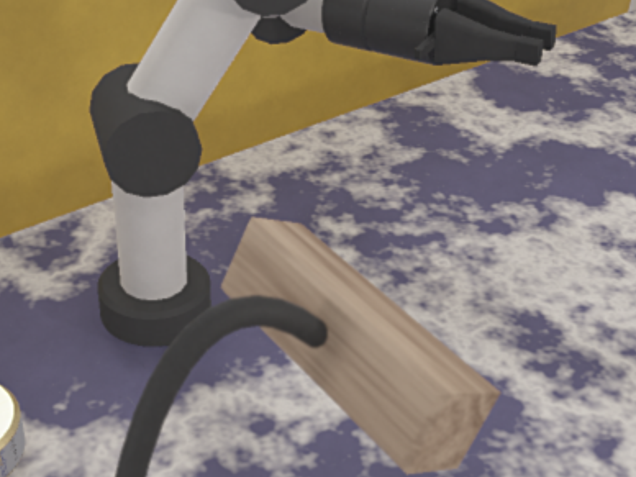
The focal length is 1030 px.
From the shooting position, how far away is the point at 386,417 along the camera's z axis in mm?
263

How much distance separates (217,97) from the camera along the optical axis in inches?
54.68

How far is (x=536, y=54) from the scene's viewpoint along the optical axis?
774mm

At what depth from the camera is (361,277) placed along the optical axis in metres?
0.30

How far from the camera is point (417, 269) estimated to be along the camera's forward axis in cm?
88.4

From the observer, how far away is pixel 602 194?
1.00 m

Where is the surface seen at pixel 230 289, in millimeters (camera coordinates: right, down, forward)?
(-27, 15, 311)

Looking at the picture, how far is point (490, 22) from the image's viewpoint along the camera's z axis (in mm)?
812

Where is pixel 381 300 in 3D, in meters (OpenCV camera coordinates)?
(0.018, 0.018, 0.291)

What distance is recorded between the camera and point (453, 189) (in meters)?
0.99

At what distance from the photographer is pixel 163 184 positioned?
71.0 centimetres

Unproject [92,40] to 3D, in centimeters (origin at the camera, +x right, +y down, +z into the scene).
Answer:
(-26.7, -23.4, 122.1)
